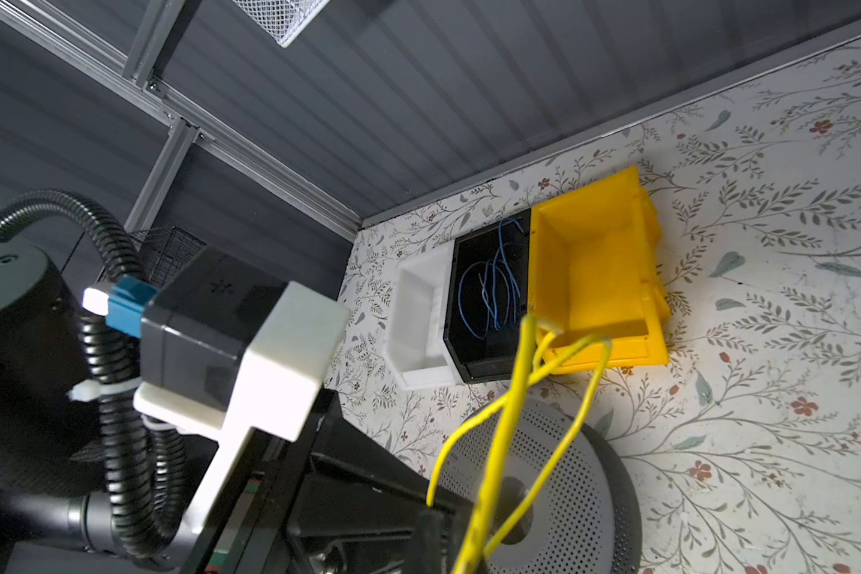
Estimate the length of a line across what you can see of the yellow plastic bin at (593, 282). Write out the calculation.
Physical span ≈ 12.5 cm
Edge pixels: (529, 279), (654, 265)
Span in the image = √((654 − 529)² + (279 − 265)²) = 126 px
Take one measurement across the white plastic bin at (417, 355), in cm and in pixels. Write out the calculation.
Physical span ≈ 18.5 cm
Edge pixels: (415, 255), (422, 387)
Span in the image = √((422 − 415)² + (387 − 255)²) = 132 px
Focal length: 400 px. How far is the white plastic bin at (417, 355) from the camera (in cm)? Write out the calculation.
Depth = focal length × physical span / span in the image = 400 × 18.5 / 132 = 56.1 cm
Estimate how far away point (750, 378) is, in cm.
34.5
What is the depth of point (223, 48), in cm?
60.7
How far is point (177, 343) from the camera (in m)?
0.099
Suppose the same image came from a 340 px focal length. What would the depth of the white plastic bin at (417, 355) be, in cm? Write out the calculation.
Depth = focal length × physical span / span in the image = 340 × 18.5 / 132 = 47.7 cm
